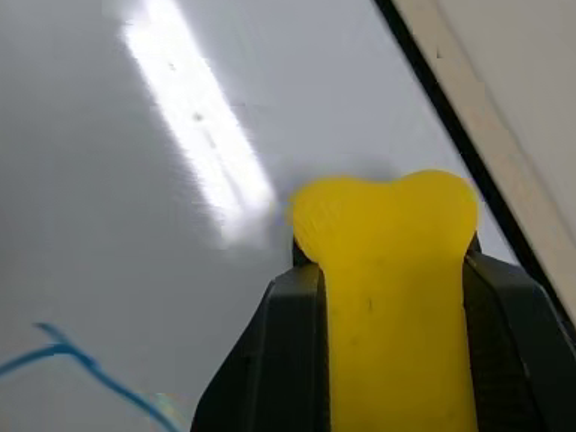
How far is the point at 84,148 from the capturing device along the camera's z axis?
132 millimetres

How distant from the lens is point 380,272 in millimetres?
94

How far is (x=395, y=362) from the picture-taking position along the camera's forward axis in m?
0.087

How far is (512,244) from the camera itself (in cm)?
12.2

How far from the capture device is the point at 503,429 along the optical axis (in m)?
0.070

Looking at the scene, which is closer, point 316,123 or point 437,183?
point 437,183

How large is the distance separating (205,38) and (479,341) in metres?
0.093

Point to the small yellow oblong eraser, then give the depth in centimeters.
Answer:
(394, 362), 8.7 centimeters

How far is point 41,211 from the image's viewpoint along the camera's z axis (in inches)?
5.04

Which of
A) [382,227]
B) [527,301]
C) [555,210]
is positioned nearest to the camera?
[527,301]

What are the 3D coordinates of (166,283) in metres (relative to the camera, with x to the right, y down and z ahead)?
(-0.025, 0.014, 0.126)

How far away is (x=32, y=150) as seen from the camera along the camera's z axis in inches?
5.16

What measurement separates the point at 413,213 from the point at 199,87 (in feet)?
0.203

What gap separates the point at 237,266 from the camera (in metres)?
0.127

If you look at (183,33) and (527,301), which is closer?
(527,301)

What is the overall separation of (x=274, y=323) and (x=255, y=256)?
52 millimetres

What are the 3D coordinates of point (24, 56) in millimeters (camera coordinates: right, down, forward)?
(-58, -36, 136)

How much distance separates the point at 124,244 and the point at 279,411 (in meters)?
0.073
